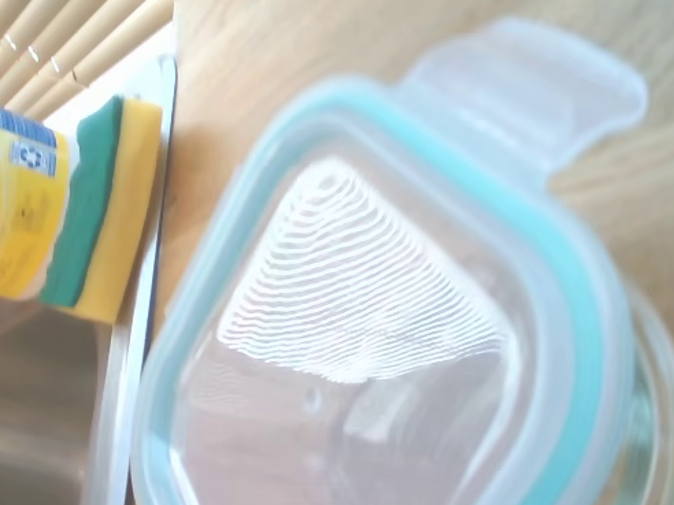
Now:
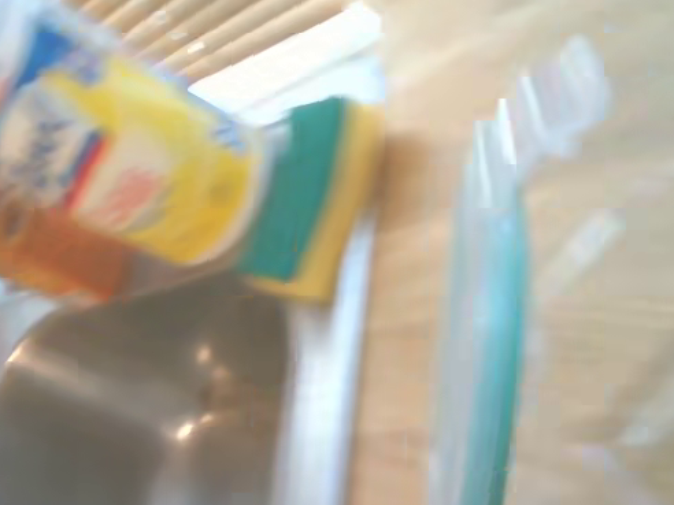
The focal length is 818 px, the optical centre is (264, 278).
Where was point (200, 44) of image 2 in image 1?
[56, 64]
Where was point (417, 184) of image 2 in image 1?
[202, 180]
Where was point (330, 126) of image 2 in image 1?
[112, 131]
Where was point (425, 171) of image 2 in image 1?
[209, 165]
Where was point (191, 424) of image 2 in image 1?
hidden
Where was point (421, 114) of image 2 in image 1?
[204, 103]
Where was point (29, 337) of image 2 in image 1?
out of view
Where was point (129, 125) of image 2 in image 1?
out of view
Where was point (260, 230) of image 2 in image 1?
[59, 254]
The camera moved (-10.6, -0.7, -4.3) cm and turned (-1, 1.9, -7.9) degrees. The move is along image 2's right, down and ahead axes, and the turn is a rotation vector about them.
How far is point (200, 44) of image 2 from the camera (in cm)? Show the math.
Match in image 1: (56, 64)
Lens distortion: small
Corrected for the turn = (56, 64) rotated by (1, -1.9, 7.9) degrees = (59, 18)
Shift in x = 59 - 200 = -141 px
Pixels from centre = 59 - 264 = -205 px
Depth = (focal length * move right - pixels from centre * move ahead) / shift = (818 * (-10.6) - (-205) * (-4.3)) / (-141) = (-8670.8 - 881.5) / (-141) = -9552.3 / (-141) = 67.7 cm
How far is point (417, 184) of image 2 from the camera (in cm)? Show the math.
Match in image 1: (202, 180)
Lens distortion: small
Corrected for the turn = (202, 180) rotated by (1, -1.9, 7.9) degrees = (190, 156)
Shift in x = 190 - 417 = -227 px
Pixels from centre = 190 - 264 = -74 px
Depth = (focal length * move right - pixels from centre * move ahead) / shift = (818 * (-10.6) - (-74) * (-4.3)) / (-227) = (-8670.8 - 318.2) / (-227) = -8989 / (-227) = 39.6 cm
